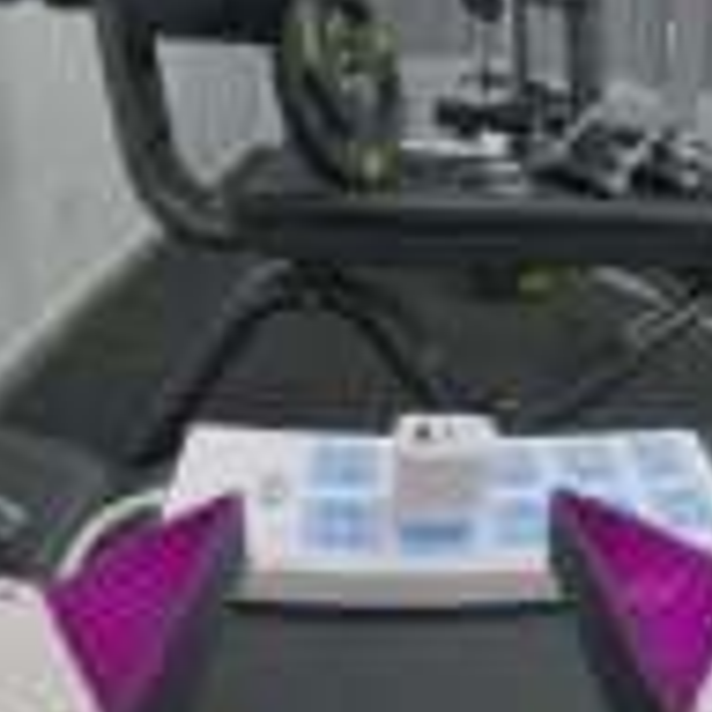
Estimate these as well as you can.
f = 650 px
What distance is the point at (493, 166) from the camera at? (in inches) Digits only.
30.0
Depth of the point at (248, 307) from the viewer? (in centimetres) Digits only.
90.3
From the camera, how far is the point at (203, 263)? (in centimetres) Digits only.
208.7
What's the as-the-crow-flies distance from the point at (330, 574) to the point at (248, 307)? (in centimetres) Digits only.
65.5
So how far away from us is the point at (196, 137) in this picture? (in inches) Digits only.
98.5
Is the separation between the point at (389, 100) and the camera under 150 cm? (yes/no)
Yes
